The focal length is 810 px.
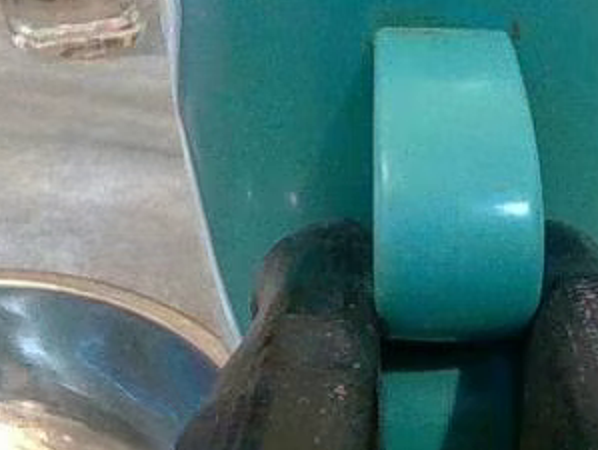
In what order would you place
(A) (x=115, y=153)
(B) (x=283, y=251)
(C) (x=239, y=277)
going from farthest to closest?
1. (A) (x=115, y=153)
2. (C) (x=239, y=277)
3. (B) (x=283, y=251)

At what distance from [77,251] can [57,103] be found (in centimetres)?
11.9

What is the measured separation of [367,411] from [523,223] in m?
0.022

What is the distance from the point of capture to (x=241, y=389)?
2.61 inches

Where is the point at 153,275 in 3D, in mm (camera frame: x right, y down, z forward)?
(-40, 14, 239)

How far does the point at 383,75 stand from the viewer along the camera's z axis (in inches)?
3.37

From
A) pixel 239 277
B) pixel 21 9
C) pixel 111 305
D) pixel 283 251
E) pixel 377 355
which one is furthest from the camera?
pixel 21 9

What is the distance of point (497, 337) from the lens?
0.076 meters

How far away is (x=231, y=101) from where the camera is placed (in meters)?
0.112

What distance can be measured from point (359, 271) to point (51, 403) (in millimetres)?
121

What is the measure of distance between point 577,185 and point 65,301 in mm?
116

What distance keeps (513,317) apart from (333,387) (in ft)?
0.064

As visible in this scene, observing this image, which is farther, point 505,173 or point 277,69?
point 277,69

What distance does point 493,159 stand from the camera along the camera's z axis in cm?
7.5

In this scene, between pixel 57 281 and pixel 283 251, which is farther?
pixel 57 281

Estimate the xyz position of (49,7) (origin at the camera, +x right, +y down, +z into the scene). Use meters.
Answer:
(-0.111, -0.098, 0.389)

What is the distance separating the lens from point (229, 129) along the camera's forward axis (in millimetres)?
116

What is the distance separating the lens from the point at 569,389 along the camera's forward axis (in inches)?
2.53

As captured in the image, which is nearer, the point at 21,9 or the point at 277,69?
the point at 277,69

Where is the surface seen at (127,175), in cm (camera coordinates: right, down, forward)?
(-5.8, -1.7, 29.4)

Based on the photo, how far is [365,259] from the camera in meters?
0.083

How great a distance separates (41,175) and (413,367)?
0.796ft

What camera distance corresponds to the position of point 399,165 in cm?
7.6
